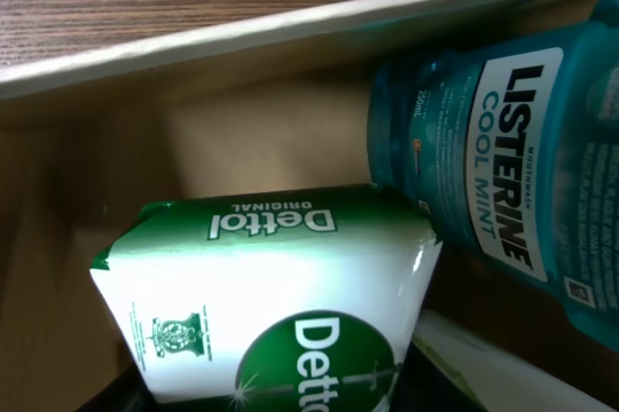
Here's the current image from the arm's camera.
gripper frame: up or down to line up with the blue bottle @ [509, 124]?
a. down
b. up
b. up

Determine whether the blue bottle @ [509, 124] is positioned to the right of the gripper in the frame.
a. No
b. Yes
b. Yes

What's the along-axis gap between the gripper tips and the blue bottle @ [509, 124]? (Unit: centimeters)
1.9 cm

